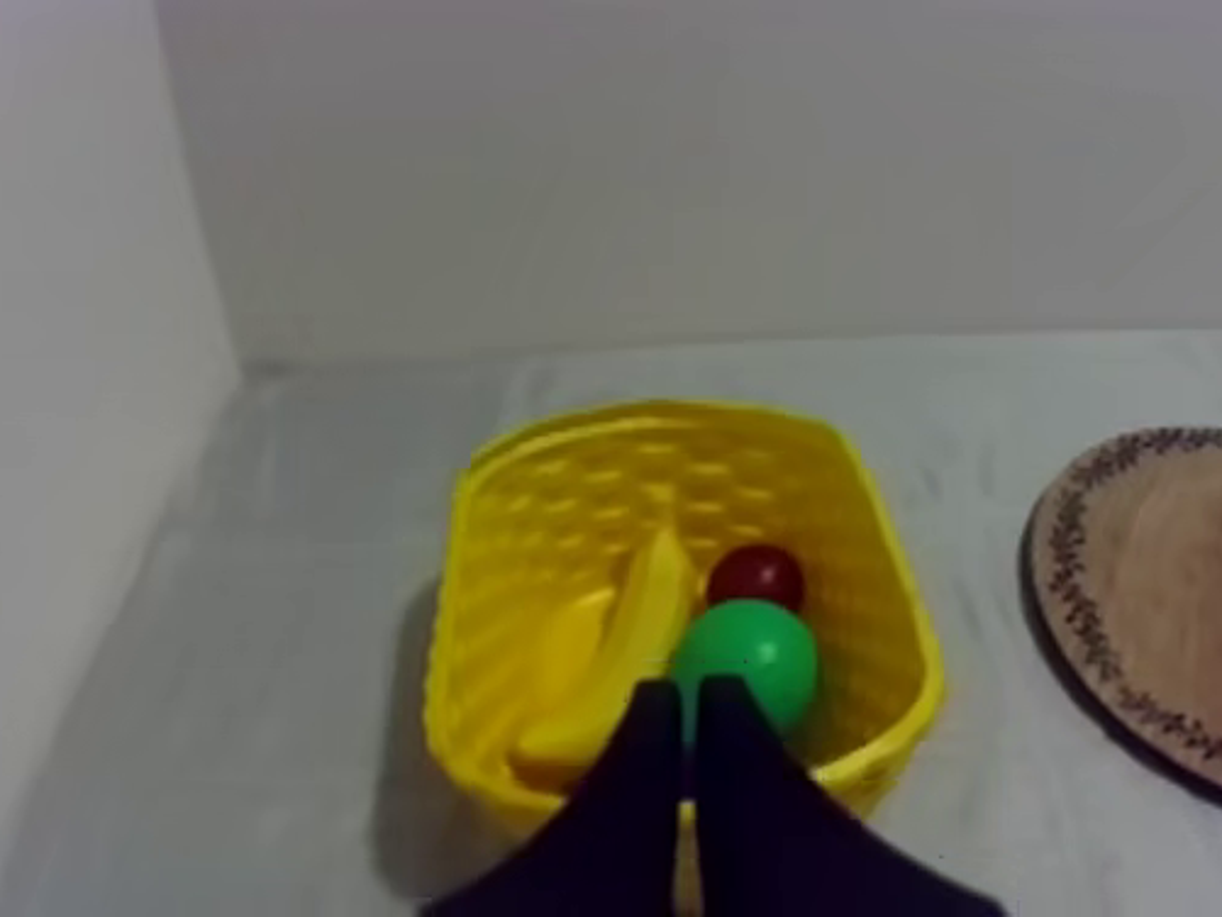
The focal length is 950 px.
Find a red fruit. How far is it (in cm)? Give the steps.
Location: (759, 571)
Opposite edges: (712, 574), (804, 579)
Span in the image = √((804 − 712)² + (579 − 574)²) = 92 px
Physical span ≈ 4.4 cm
Distance from the camera = focal length × physical span ÷ span in the image = 950 × 4.4 ÷ 92 = 45.4 cm
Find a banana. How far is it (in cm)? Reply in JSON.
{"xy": [559, 740], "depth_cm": 37.4}
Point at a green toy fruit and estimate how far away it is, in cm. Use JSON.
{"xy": [747, 642], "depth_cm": 38.0}
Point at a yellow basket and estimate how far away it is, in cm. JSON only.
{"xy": [747, 471], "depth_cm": 47.4}
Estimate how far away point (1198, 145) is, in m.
0.612
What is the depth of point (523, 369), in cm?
70.3
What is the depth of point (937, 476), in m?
0.567
